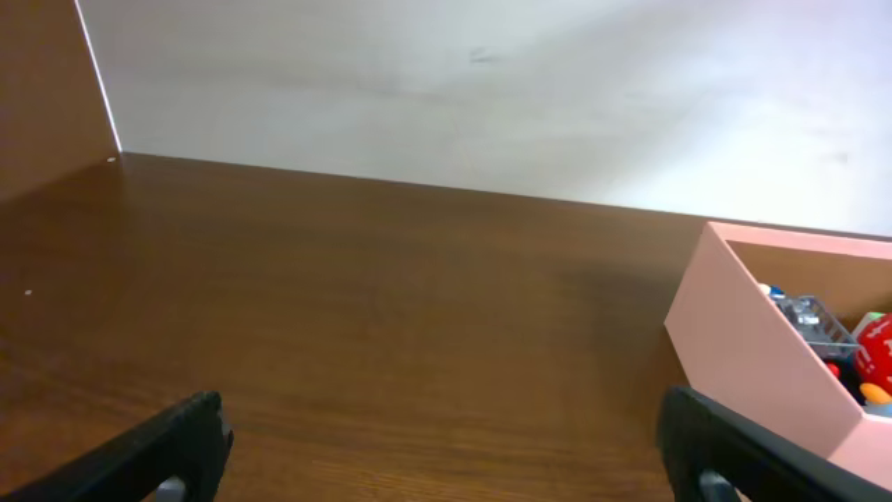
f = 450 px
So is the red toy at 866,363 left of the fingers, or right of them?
Easy: right.
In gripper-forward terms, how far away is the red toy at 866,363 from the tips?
15.8 centimeters.
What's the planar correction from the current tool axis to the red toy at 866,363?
Move the gripper 27.0 centimeters right and 11.9 centimeters down.
